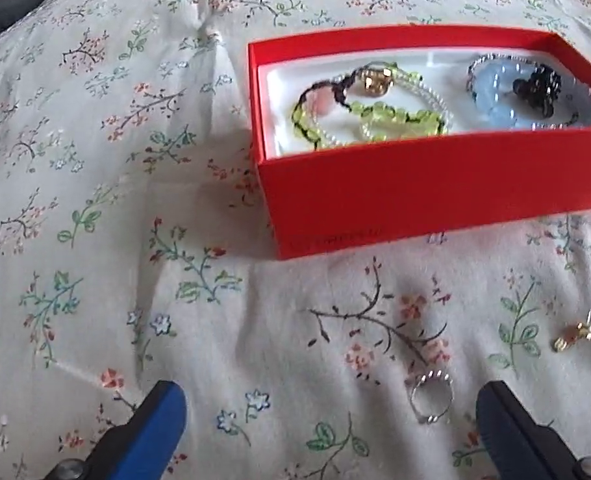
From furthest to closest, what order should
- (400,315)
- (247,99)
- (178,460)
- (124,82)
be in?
(124,82) → (247,99) → (400,315) → (178,460)

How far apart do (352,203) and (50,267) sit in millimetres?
155

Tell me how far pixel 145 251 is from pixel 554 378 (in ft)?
0.600

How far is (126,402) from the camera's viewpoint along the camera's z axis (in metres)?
0.137

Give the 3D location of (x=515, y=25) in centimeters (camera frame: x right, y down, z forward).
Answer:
(17.9, -18.8, 26.5)

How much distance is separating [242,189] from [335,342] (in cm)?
8.9

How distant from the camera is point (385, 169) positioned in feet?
0.442

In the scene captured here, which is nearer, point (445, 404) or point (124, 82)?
point (445, 404)

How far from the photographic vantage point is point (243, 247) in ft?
0.580

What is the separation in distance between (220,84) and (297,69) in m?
0.077

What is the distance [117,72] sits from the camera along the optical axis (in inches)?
11.18

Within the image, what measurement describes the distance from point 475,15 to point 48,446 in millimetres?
402

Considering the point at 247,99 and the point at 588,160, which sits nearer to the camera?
the point at 588,160

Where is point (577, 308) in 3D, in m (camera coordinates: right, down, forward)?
(0.120, 0.027, 0.138)

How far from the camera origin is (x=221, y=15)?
11.42 inches

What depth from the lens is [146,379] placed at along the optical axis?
142mm

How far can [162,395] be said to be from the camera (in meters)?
0.100

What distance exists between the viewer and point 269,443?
126 mm

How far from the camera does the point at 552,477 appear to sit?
0.057 metres

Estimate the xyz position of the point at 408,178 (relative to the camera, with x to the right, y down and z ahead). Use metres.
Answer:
(0.040, -0.023, 0.139)

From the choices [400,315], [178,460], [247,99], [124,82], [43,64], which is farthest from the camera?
[43,64]

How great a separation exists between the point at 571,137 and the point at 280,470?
0.166m
